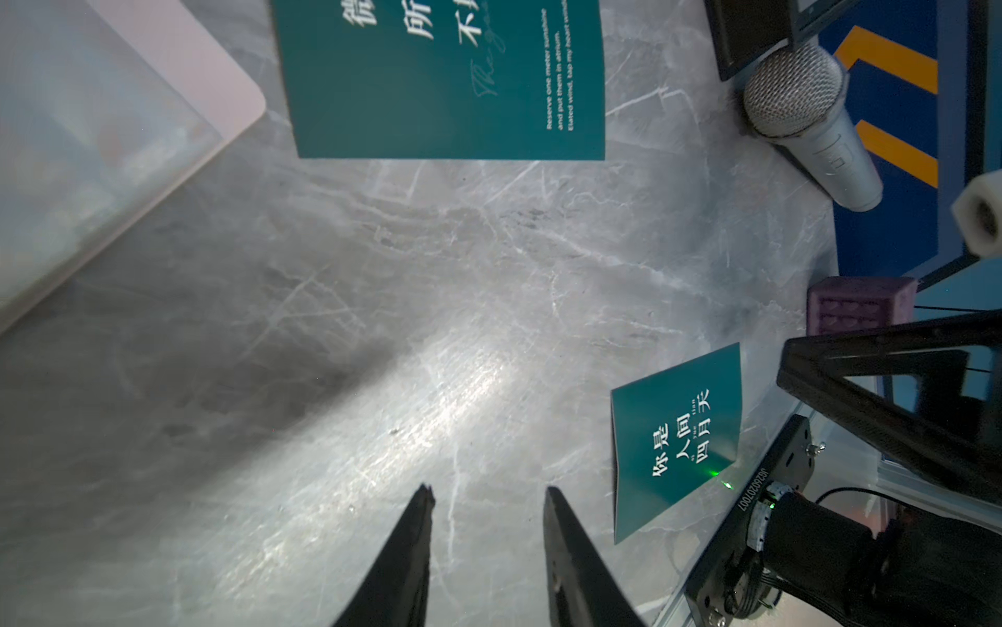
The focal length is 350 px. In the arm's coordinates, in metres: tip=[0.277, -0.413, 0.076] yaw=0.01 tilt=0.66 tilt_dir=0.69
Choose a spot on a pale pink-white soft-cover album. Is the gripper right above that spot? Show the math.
Pale pink-white soft-cover album: at (108, 137)
Going straight down, the gripper lands at: (419, 431)
Offset right in the picture ≈ -0.083 m
Offset up in the picture ≈ 0.092 m
Picture right, in the arm's axes = (cos(yaw), sin(yaw)) = (cos(0.01), sin(0.01)) = (1.000, 0.010)
Picture up, in the arm's axes = (-sin(yaw), cos(yaw)) = (-0.010, 1.000)
Move = offset right × picture right + offset up × picture up = -0.083 × (1.000, 0.010) + 0.092 × (-0.010, 1.000) = (-0.084, 0.091) m
New position = tip + move = (0.277, -0.413) + (-0.084, 0.091) = (0.193, -0.322) m
Distance to move = √((-0.084)² + 0.091²) = 0.124 m
Lined up (within 0.02 m)? 0.124 ≥ 0.02, so no
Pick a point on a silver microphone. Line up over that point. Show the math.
Silver microphone: at (812, 118)
Going straight down, the gripper lands at: (419, 431)
Offset right in the picture ≈ 0.237 m
Offset up in the picture ≈ 0.150 m
Picture right, in the arm's axes = (cos(yaw), sin(yaw)) = (cos(0.01), sin(0.01)) = (1.000, 0.010)
Picture up, in the arm's axes = (-sin(yaw), cos(yaw)) = (-0.010, 1.000)
Move = offset right × picture right + offset up × picture up = 0.237 × (1.000, 0.010) + 0.150 × (-0.010, 1.000) = (0.235, 0.152) m
New position = tip + move = (0.277, -0.413) + (0.235, 0.152) = (0.512, -0.261) m
Distance to move = √(0.235² + 0.152²) = 0.280 m
Lined up before the move (within 0.02 m)? 0.280 ≥ 0.02, so no
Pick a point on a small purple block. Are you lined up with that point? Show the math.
Small purple block: at (857, 304)
Going straight down, the gripper lands at: (419, 431)
Offset right in the picture ≈ 0.374 m
Offset up in the picture ≈ 0.038 m
Picture right, in the arm's axes = (cos(yaw), sin(yaw)) = (cos(0.01), sin(0.01)) = (1.000, 0.010)
Picture up, in the arm's axes = (-sin(yaw), cos(yaw)) = (-0.010, 1.000)
Move = offset right × picture right + offset up × picture up = 0.374 × (1.000, 0.010) + 0.038 × (-0.010, 1.000) = (0.374, 0.042) m
New position = tip + move = (0.277, -0.413) + (0.374, 0.042) = (0.651, -0.371) m
Distance to move = √(0.374² + 0.042²) = 0.376 m
Lined up (within 0.02 m)? 0.376 ≥ 0.02, so no
